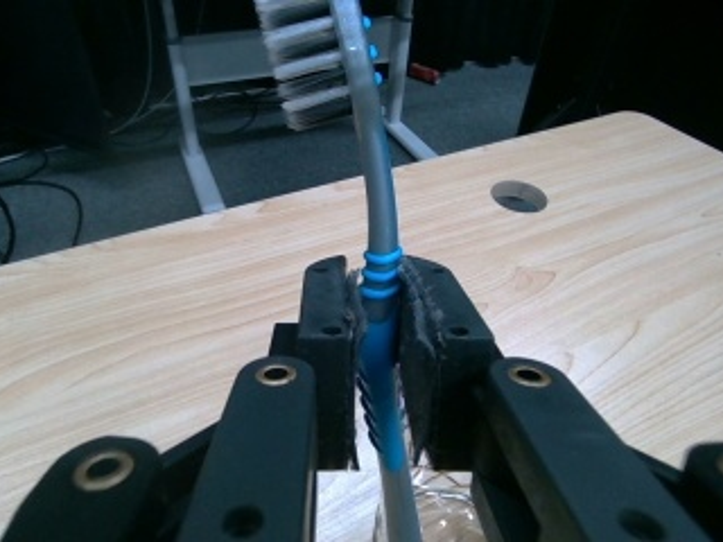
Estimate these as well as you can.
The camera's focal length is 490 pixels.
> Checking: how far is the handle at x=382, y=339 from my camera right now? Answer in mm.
approximately 101mm
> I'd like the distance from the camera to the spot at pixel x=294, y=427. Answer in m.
approximately 0.060m
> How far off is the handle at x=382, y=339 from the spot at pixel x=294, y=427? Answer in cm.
approximately 4.2cm
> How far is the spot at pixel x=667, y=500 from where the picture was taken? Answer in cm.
approximately 5.1cm
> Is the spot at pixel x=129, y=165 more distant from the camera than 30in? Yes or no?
yes
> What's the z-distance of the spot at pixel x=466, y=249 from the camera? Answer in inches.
approximately 15.6in
